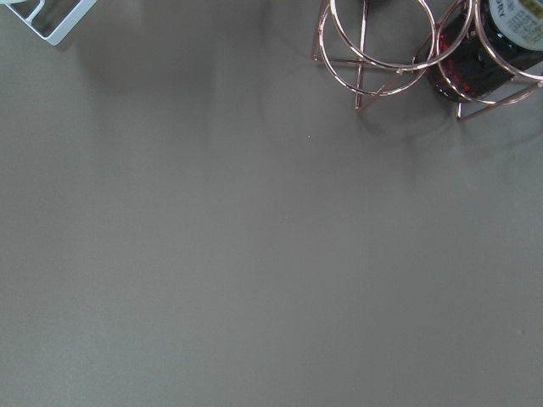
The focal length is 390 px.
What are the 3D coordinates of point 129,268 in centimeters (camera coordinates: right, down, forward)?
(-12.8, 5.6, 35.5)

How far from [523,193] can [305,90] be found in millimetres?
217

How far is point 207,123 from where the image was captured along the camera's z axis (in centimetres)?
35.4

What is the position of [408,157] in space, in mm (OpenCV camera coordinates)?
(122, -44, 354)

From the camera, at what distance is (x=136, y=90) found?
1.163 ft

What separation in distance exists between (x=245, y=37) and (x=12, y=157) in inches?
9.31

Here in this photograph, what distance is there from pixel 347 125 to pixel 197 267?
0.186m

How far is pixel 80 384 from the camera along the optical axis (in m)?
0.356

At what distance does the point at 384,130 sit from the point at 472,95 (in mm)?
74

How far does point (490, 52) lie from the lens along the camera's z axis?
0.251 meters

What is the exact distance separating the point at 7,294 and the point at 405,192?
0.371m

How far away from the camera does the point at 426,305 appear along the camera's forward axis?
35.3 cm

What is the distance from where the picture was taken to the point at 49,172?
0.355 m

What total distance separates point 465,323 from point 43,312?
1.245ft

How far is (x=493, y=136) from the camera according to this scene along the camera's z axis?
0.353 meters

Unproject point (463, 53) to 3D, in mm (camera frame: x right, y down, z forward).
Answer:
(139, -111, 286)

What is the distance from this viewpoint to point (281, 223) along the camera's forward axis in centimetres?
35.4

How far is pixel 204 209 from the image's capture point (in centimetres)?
35.4
